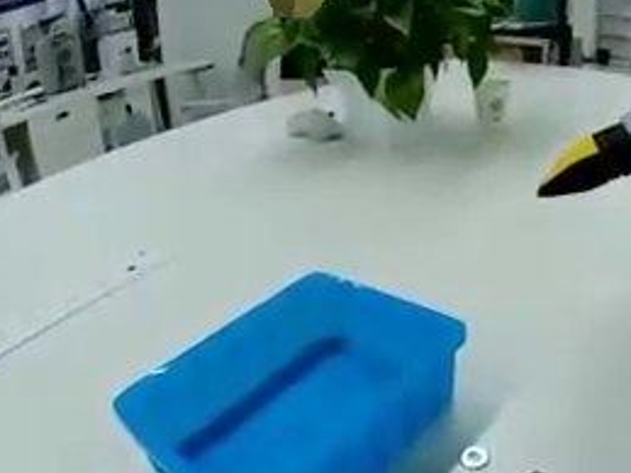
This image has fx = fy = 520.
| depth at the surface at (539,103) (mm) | 1056 |
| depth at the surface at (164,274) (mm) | 496 |
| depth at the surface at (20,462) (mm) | 280 |
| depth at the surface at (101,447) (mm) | 290 |
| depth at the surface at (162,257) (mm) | 530 |
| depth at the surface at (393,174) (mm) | 678 |
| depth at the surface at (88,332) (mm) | 416 |
